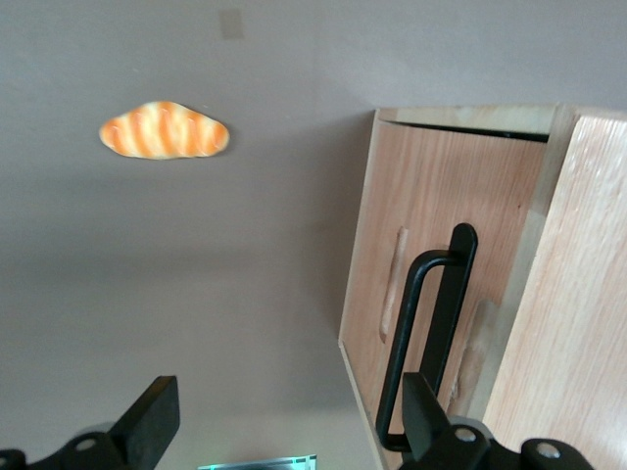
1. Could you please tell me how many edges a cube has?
Twelve edges
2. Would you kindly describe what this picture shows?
An orange-and-cream striped item resembling a bread roll lies on a plain grey surface near a pale wooden unit with a black handle, with two black gripper jaws and part of a teal-edged object at the bottom.
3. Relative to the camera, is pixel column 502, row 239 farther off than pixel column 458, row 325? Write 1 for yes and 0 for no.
0
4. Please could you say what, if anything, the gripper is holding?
The gripper has nothing held between its jaws, though one jaw overlaps the black handle in view, so it may be touching it.
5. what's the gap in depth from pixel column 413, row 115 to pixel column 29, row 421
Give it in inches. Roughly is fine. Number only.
8
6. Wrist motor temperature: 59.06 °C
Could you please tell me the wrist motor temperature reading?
The wrist motor temperature is 59.06 °C.
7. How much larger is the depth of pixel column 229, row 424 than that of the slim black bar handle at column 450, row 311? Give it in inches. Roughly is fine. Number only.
13
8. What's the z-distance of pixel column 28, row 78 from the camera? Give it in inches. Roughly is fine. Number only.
16
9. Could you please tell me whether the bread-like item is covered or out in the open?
It is lying uncovered, out in the open.
